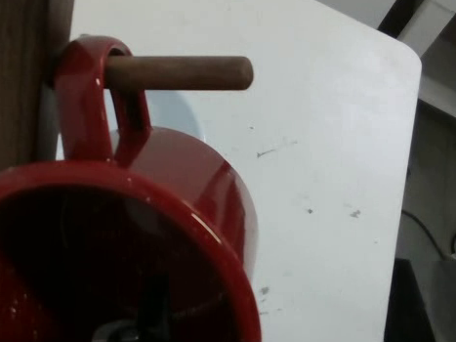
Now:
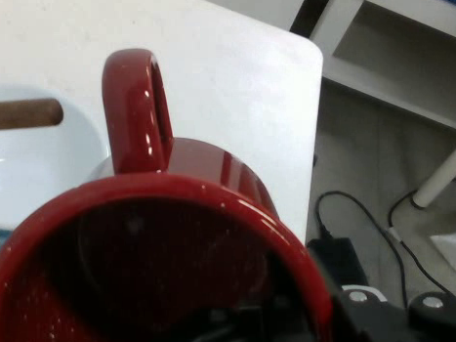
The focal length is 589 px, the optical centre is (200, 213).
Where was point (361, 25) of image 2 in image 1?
[445, 41]
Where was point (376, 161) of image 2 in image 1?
[443, 183]
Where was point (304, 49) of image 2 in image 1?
[403, 56]
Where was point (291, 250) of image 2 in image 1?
moved
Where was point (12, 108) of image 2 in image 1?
[198, 63]
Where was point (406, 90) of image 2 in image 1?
out of view
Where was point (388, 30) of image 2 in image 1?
out of view
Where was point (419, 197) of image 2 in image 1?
out of view
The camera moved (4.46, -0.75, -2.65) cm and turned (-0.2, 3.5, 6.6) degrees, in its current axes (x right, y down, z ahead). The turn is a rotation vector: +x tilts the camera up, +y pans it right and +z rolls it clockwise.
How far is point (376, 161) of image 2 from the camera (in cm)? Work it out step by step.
In image 1: (443, 183)
Lens distortion: small
With the camera's turn undone = (443, 183) rotated by (0.2, -3.5, -6.6) degrees = (397, 157)
Shift in x = 397 - 376 = 21 px
Pixels from centre = 397 - 200 = 197 px
Depth = (focal length × move right - pixels from centre × move ahead) / shift = (589 × 4.46 - 197 × (-2.65)) / 21 = (2626.94 - (-522.05)) / 21 = 3148.99 / 21 = 150.0 cm
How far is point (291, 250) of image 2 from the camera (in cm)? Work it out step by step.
In image 1: it moved, so can't triangulate
Depth by eye ≈ 14.3 cm
